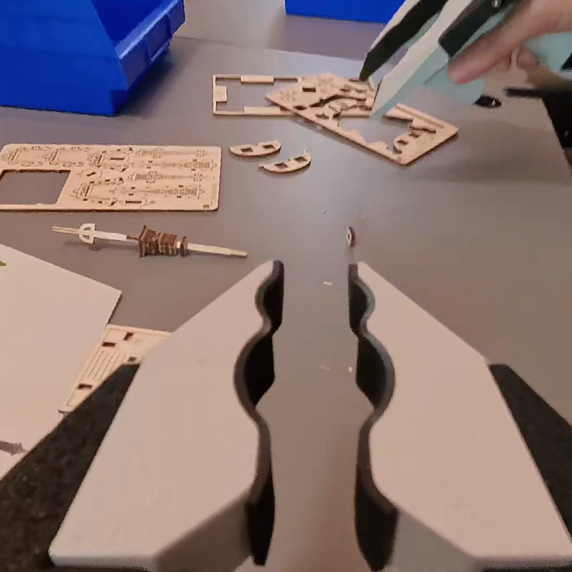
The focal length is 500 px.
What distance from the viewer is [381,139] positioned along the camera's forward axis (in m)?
0.45

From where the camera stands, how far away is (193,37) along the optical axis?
642 millimetres

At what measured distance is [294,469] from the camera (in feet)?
0.70

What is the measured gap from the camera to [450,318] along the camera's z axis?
0.940 ft

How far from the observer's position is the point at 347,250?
33.1cm

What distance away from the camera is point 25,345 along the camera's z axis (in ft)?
0.81

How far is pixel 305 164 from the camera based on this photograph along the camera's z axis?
0.41 metres

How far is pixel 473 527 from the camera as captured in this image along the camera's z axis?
6.4 cm

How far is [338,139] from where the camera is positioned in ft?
1.47
